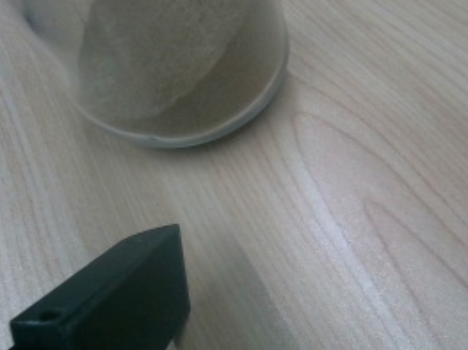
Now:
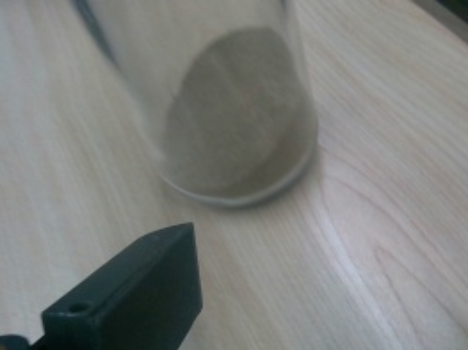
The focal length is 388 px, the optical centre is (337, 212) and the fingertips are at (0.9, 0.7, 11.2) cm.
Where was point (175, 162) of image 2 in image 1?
[92, 88]
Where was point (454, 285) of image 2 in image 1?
out of view
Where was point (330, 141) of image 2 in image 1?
[306, 70]
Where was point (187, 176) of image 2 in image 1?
[108, 106]
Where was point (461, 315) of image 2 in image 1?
out of view
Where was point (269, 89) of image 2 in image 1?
out of view
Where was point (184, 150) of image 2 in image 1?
[104, 71]
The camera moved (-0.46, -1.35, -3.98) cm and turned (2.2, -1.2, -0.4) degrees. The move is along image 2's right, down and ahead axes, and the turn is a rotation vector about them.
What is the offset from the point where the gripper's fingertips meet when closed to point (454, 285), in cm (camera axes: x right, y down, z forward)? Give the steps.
Same point in image 1: out of view, so can't triangulate
Depth by eye: about 15.1 cm
Right of the camera = (x - centre x) * depth / focal length = (454 - 337) * 15.1 / 388 = 4.6 cm
Down from the camera = (y - centre y) * depth / focal length = (285 - 212) * 15.1 / 388 = 2.8 cm
Offset = (right, down, depth) - fingertips = (4.6, 2.8, 15.1) - (0.9, 0.7, 11.2) = (3.7, 2.1, 3.9) cm
If I closed now, would that point be between the fingertips? no
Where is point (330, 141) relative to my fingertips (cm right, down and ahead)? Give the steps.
Same point in image 1: (306, 70)
Lens distortion: small
Corrected for the turn = (306, 70) rotated by (-2.2, 1.2, 0.4) degrees = (315, 87)
Shift in y = 87 - 141 = -54 px
Pixels from centre = 87 - 212 = -125 px
Depth = (focal length * move down - pixels from centre * move ahead) / shift = (388 * (-1.35) - (-125) * (-3.98)) / (-54) = (-523.8 - 497.5) / (-54) = -1021.3 / (-54) = 18.9 cm
Right of the camera = (x - centre x) * depth / focal length = (330 - 337) * 18.9 / 388 = -0.3 cm
Down from the camera = (y - centre y) * depth / focal length = (141 - 212) * 18.9 / 388 = -3.5 cm
Offset = (right, down, depth) - fingertips = (-0.3, -3.5, 18.9) - (0.9, 0.7, 11.2) = (-1.2, -4.2, 7.7) cm
If I closed now, would that point be between the fingertips? no
